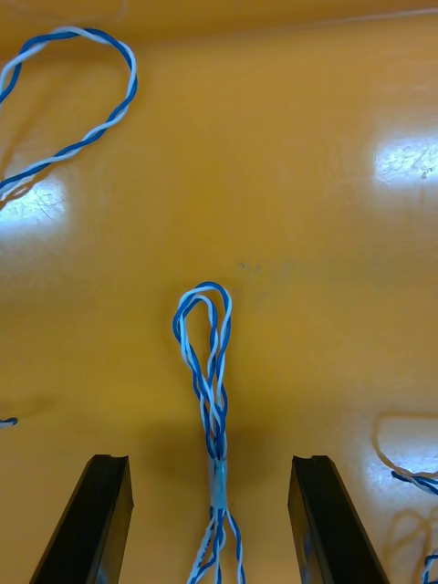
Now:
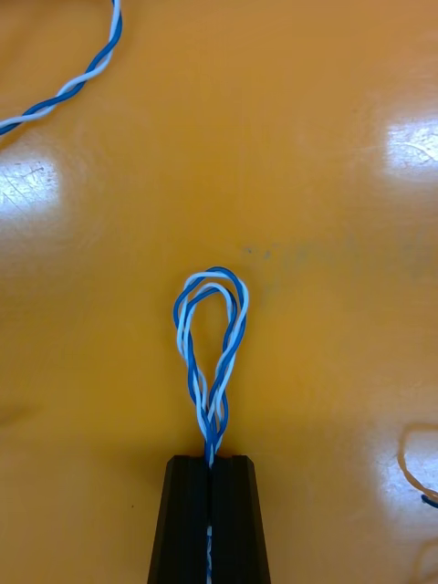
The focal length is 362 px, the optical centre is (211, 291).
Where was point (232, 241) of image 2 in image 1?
[227, 257]
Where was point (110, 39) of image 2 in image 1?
[127, 96]
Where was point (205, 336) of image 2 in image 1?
[206, 337]
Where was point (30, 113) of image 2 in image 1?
[60, 154]
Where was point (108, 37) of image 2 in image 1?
[125, 95]
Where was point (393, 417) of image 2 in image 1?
[366, 405]
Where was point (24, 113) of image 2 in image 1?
[55, 154]
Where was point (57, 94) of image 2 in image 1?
[83, 138]
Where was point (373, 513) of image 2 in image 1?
[351, 488]
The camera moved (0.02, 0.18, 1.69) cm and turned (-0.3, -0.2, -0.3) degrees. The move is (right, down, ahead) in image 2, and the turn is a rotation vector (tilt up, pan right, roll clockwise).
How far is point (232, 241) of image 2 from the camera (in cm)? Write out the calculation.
In image 1: (227, 257)
Lens distortion: small
Without the rotation = (227, 257) rotated by (0.3, 0.2, 0.3) degrees = (228, 255)
Parallax in y = 255 − 241 = 14 px
Pixels from centre = 255 − 291 = -36 px
Depth = (focal length × move down − pixels from centre × move ahead) ÷ parallax = (362 × 0.18 − (-36) × 1.69) ÷ 14 = (65.16 − (-60.84)) ÷ 14 = 126 ÷ 14 = 9.0 cm
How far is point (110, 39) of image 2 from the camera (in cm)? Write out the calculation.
In image 1: (127, 96)
Lens distortion: small
Without the rotation = (127, 96) rotated by (0.3, 0.2, 0.3) degrees = (129, 93)
Parallax in y = 93 − 39 = 54 px
Pixels from centre = 93 − 291 = -198 px
Depth = (focal length × move down − pixels from centre × move ahead) ÷ parallax = (362 × 0.18 − (-198) × 1.69) ÷ 54 = (65.16 − (-334.62)) ÷ 54 = 399.78 ÷ 54 = 7.4 cm
